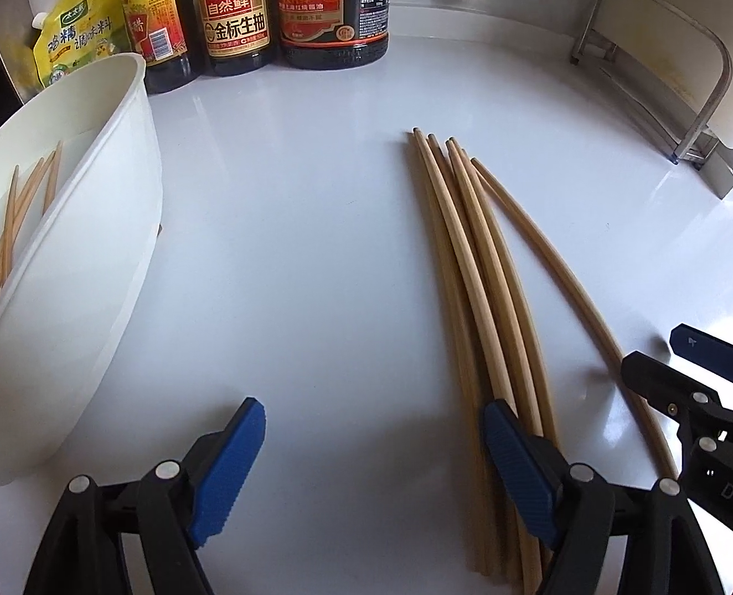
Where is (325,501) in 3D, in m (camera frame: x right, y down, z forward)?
(-0.015, 0.073, 0.105)

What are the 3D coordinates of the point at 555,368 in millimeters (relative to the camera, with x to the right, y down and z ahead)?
(83, 31, 131)

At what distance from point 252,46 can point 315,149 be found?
156 millimetres

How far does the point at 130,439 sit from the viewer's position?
110mm

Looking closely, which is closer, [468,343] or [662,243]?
[468,343]

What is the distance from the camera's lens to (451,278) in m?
0.15

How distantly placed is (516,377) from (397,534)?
0.245 feet

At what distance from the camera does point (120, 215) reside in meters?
0.10

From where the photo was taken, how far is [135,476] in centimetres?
10.2

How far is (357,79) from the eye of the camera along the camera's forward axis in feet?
0.78

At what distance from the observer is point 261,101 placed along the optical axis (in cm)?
22.1

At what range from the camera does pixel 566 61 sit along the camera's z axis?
1.064ft

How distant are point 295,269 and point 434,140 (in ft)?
0.40

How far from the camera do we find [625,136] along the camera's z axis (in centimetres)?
23.8

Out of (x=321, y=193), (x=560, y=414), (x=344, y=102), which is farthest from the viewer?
(x=344, y=102)

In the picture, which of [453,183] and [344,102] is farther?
[344,102]

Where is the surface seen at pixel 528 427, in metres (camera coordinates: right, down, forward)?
(0.061, 0.048, 0.110)

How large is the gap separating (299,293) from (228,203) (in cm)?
7.2

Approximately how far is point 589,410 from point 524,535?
0.208 ft

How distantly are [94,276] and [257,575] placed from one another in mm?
123

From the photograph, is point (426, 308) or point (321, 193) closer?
point (426, 308)

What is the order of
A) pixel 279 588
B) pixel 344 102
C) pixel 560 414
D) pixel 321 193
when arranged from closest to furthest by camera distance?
pixel 279 588
pixel 560 414
pixel 321 193
pixel 344 102

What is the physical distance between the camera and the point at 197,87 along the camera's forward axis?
24.4 cm
